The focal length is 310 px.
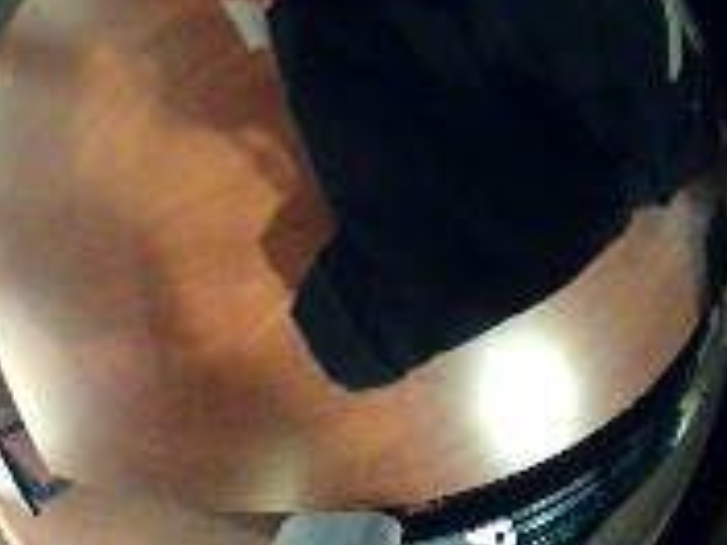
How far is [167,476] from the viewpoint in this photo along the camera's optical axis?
0.749 feet

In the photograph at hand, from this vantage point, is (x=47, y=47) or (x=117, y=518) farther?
(x=117, y=518)

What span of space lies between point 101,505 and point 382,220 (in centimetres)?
251.2

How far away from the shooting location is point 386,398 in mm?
204

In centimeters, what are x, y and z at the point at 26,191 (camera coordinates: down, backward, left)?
(-7.9, -17.0, 31.7)

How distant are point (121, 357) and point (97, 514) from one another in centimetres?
247.4

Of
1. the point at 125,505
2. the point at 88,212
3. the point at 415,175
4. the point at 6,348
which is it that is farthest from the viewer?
the point at 125,505

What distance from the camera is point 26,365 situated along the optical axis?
0.213 metres

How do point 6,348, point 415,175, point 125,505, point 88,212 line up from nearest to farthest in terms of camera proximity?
point 415,175, point 88,212, point 6,348, point 125,505

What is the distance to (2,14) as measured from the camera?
0.257 meters

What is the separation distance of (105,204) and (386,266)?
0.693ft

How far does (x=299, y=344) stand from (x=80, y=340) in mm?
213

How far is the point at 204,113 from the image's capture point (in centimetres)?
16.5

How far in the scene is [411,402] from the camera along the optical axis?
0.670 ft

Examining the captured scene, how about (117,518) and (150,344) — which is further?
(117,518)

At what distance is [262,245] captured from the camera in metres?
0.184

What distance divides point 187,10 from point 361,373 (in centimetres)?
25.4

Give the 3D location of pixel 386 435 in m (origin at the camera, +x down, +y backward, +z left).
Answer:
(0.106, -0.209, -0.023)

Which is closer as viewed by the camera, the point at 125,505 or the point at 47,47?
the point at 47,47

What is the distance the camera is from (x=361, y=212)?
0.142 meters

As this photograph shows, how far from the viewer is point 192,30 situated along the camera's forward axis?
0.500 feet

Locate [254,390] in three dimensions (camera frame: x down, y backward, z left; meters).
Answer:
(0.084, -0.205, 0.069)
